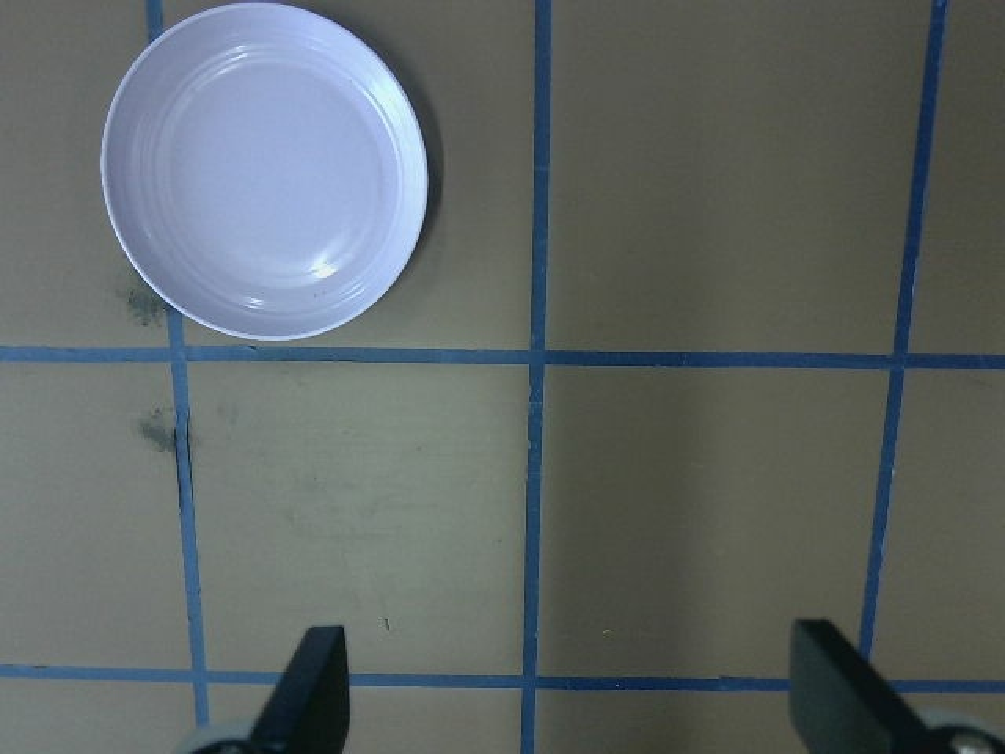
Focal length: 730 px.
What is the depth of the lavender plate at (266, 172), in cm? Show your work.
Real size ≈ 19.7 cm
Edges: (101, 171), (427, 171)
Size in pixels = 427 - 101 = 326 px
Distance = focal length * real size / size in pixels = 730 * 19.7 / 326 = 44.1 cm
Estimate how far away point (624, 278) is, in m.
0.471
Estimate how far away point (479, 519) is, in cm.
50.2
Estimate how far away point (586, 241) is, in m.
0.467
